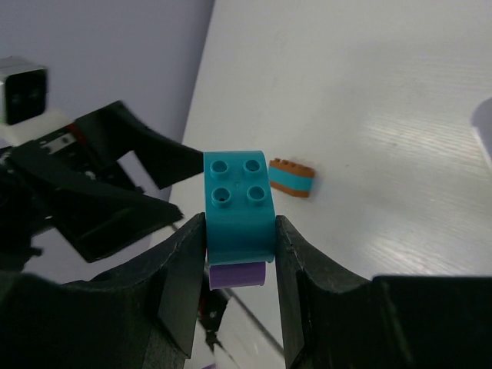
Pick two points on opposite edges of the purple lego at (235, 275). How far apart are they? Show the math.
Actual span ≈ 3.0 cm
Opposite edges: (209, 277), (265, 273)
Span in pixels = sqrt((265 - 209)^2 + (277 - 273)^2) = 56 px
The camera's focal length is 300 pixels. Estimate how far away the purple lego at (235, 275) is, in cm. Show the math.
Distance from the camera = focal length * actual span / span in pixels = 300 * 3.0 / 56 = 16.1 cm
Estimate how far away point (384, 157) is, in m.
0.337
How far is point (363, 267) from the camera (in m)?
0.345
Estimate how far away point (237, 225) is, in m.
0.134
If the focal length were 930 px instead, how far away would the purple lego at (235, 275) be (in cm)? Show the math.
Distance from the camera = focal length * actual span / span in pixels = 930 * 3.0 / 56 = 49.8 cm
